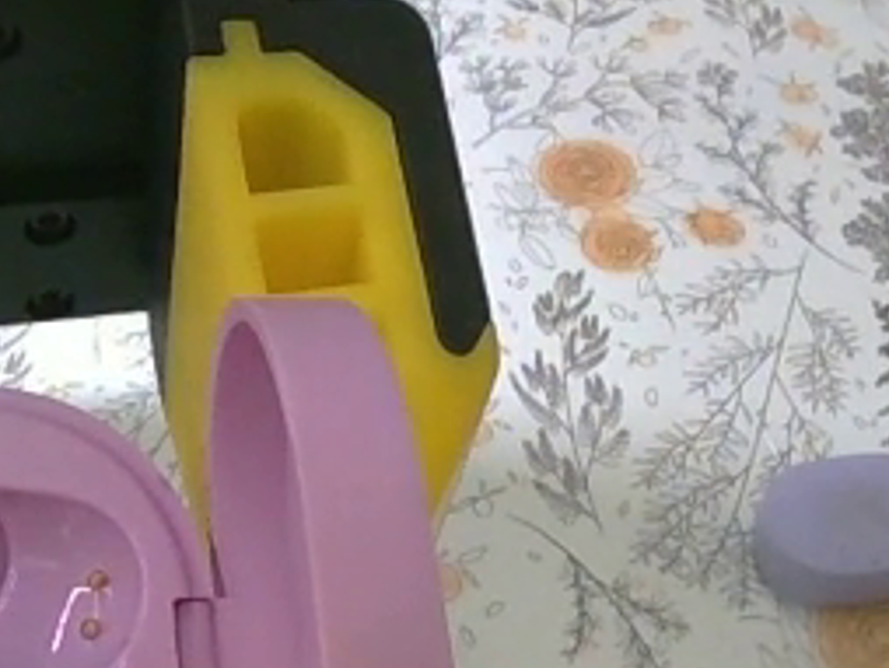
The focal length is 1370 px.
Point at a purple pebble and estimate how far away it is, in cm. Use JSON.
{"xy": [859, 526], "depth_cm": 39.6}
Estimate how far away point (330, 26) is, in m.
0.142
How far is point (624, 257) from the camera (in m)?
0.513
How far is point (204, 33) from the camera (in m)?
0.137
